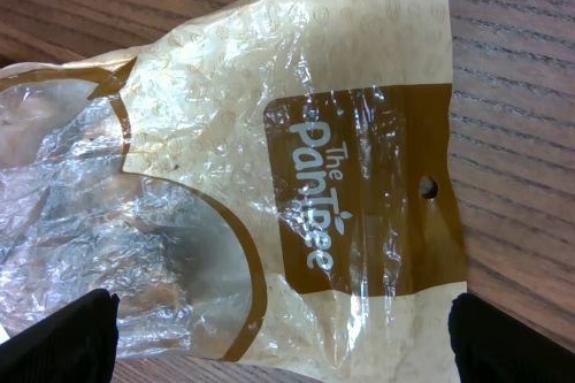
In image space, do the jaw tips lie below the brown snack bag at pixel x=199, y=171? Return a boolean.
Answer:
True
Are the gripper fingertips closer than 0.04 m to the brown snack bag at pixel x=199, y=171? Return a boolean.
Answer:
False
